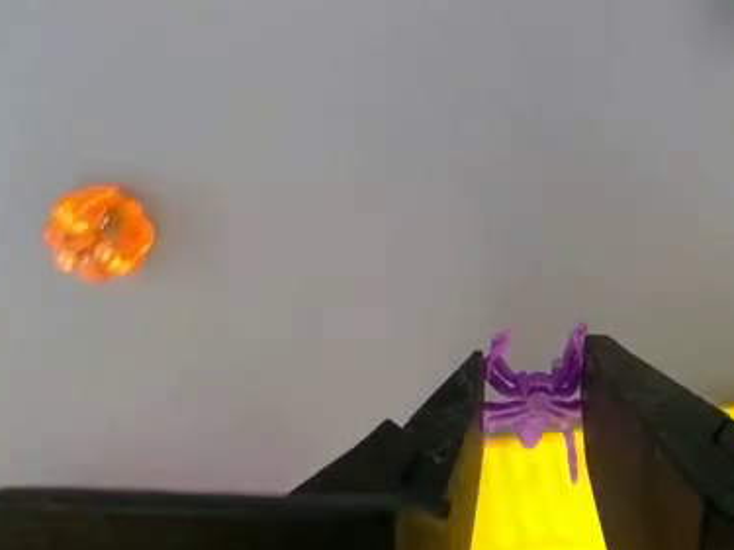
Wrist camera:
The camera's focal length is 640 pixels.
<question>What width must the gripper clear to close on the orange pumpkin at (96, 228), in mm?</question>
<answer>26 millimetres wide.</answer>
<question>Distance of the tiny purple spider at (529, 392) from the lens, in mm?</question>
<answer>Looks like 105 millimetres.</answer>
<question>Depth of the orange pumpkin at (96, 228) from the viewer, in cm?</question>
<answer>Around 15.5 centimetres.</answer>
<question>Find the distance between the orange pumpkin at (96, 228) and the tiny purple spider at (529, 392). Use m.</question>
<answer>The distance is about 0.116 metres.</answer>
